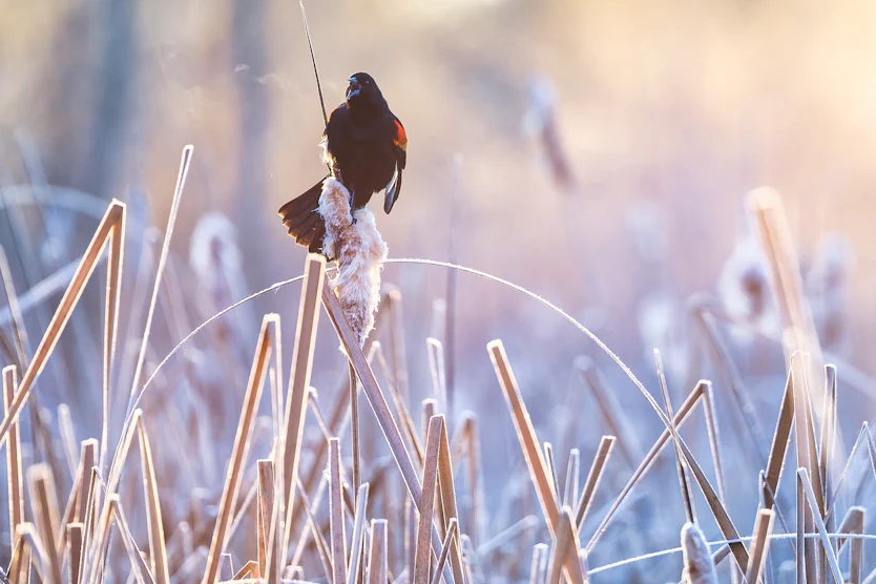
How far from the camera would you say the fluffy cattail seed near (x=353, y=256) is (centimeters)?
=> 101.3 cm, roughly.
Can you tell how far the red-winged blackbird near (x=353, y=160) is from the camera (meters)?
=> Maybe 1.014 m.
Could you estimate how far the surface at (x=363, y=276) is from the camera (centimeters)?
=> 101.3 cm.
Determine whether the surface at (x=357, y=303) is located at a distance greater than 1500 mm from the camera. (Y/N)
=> N.
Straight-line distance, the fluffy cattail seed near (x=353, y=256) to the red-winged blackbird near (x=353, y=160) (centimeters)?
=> That's roughly 9.5 cm.
